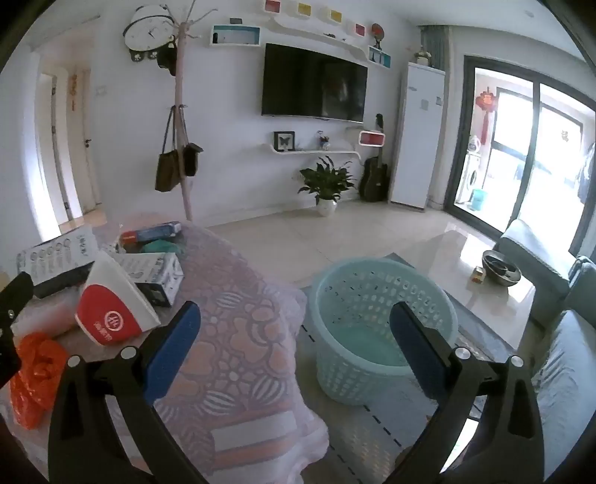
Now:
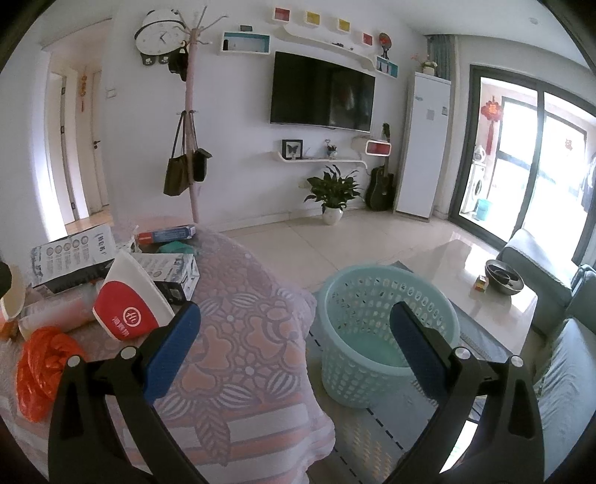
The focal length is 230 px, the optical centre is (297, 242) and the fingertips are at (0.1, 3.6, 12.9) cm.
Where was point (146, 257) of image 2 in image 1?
[128, 258]
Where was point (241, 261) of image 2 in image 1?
[227, 258]
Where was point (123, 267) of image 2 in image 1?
[102, 269]
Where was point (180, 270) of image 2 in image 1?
[161, 270]
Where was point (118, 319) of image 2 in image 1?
[100, 323]
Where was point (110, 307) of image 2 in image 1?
[91, 311]
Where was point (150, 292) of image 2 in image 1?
[130, 295]
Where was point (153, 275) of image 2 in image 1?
[135, 276]
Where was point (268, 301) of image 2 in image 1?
[253, 300]
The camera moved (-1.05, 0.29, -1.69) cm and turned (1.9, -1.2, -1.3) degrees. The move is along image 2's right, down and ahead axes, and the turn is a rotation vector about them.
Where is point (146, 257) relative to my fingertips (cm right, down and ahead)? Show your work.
Match in image 1: (128, 258)
Lens distortion: too large to triangulate
Depth by eye: about 25.2 cm
Right of the camera: about -19.8 cm
Down from the camera: about 2.0 cm
From the fingertips = (right, down, depth) - fingertips = (-19.8, 2.0, 25.2) - (0.1, 3.6, 12.9) = (-19.9, -1.6, 12.3) cm
Between the fingers? no
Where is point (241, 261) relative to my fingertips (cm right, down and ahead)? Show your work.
Match in image 1: (227, 258)
Lens distortion: small
With the camera's turn undone = (227, 258) rotated by (-1.9, 1.2, 1.3) degrees = (232, 264)
Shift in x = 232 - 241 = -9 px, too small to triangulate
Depth by eye: about 31.9 cm
Right of the camera: about -8.0 cm
Down from the camera: about 2.8 cm
From the fingertips = (right, down, depth) - fingertips = (-8.0, 2.8, 31.9) - (0.1, 3.6, 12.9) = (-8.1, -0.8, 19.0) cm
Between the fingers? no
